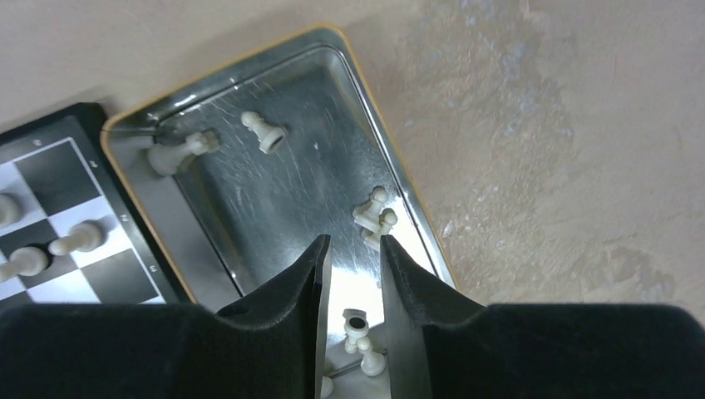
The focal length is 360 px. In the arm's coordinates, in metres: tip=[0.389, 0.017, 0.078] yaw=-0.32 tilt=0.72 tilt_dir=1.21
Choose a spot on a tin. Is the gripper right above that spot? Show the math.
Tin: at (291, 199)
Spot straight below the gripper: (352, 210)
Offset right in the image ~ -0.036 m
Offset up in the image ~ 0.007 m
Image right, in the arm's axes = (cos(yaw), sin(yaw)) = (cos(-0.32), sin(-0.32)) = (0.949, -0.315)
Image up, in the arm's axes = (-sin(yaw), cos(yaw)) = (0.315, 0.949)
Move = offset right * image right + offset up * image up = -0.036 * (0.949, -0.315) + 0.007 * (0.315, 0.949) = (-0.032, 0.018) m
New position = tip + move = (0.389, 0.017) + (-0.032, 0.018) = (0.357, 0.035) m
Distance to move = sqrt((-0.032)**2 + 0.018**2) = 0.037 m
Lined up (within 0.02 m)? 0.037 >= 0.02, so no
